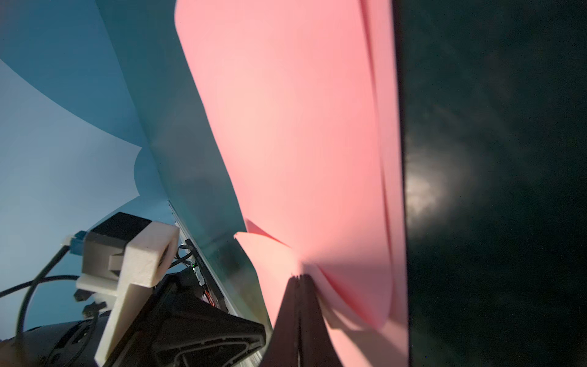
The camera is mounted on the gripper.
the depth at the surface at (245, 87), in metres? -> 0.074 metres
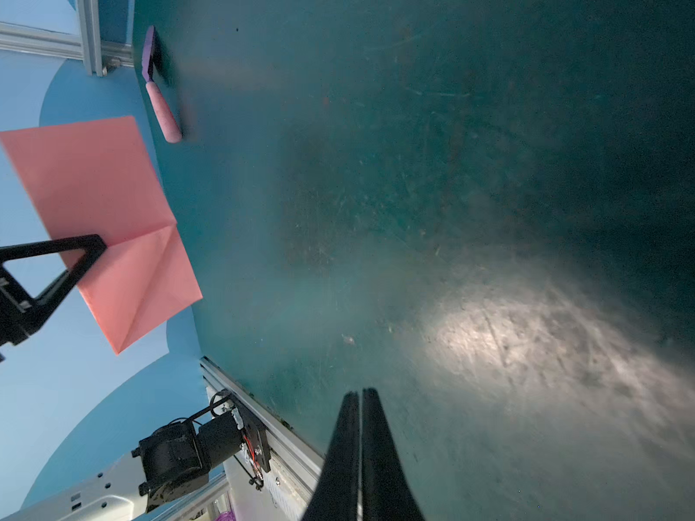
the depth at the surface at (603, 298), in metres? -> 0.100 metres
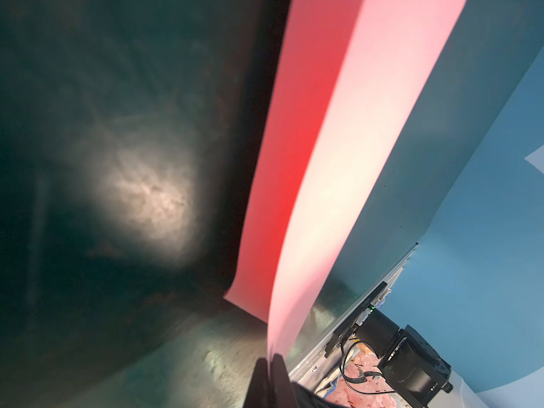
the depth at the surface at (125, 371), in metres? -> 0.073 metres
